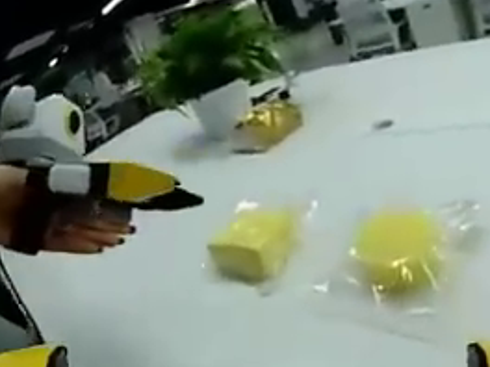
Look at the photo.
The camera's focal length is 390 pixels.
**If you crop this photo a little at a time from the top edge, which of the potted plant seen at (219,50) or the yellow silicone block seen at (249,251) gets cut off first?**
the potted plant

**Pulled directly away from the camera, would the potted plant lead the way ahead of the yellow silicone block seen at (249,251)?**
yes

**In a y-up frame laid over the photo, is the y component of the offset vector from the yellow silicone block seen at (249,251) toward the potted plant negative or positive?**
positive

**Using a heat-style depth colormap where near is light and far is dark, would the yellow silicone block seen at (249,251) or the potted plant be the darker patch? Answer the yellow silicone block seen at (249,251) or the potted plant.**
the potted plant

